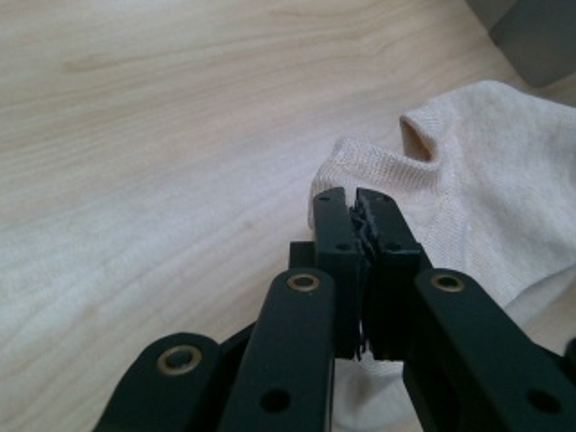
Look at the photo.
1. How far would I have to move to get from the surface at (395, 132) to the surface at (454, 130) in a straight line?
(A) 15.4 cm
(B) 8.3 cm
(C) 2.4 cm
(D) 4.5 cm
(B)
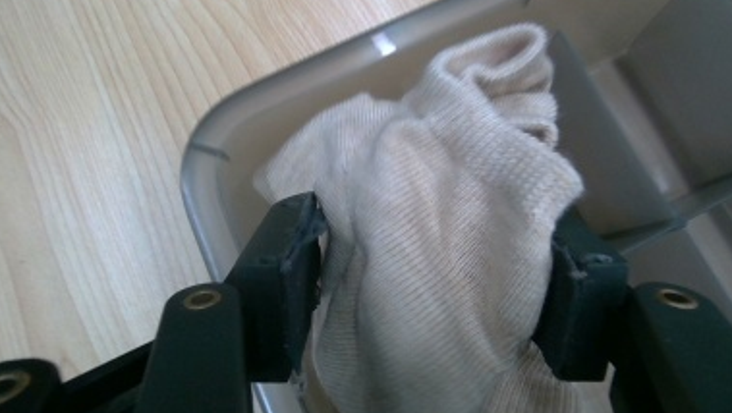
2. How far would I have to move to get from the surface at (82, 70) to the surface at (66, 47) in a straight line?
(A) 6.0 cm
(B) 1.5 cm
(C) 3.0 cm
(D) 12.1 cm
(B)
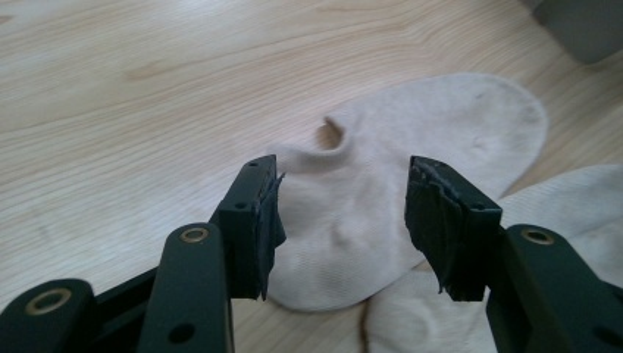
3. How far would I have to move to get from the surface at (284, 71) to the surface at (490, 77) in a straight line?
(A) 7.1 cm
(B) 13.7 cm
(B)
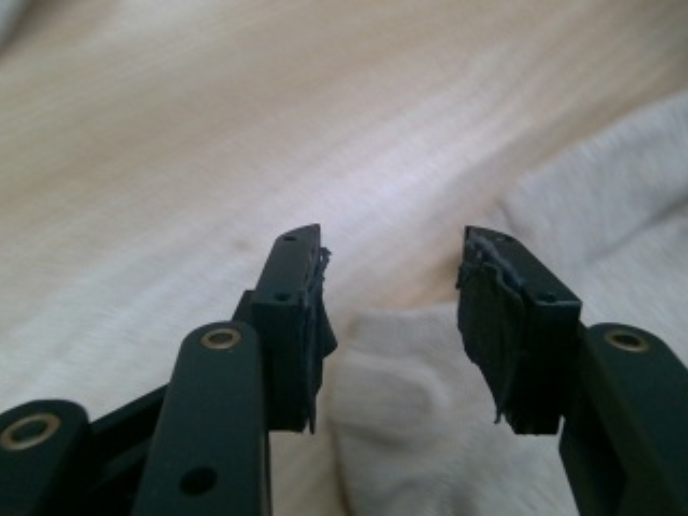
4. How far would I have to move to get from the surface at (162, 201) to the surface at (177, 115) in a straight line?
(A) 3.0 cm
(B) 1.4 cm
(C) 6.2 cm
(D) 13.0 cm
(A)
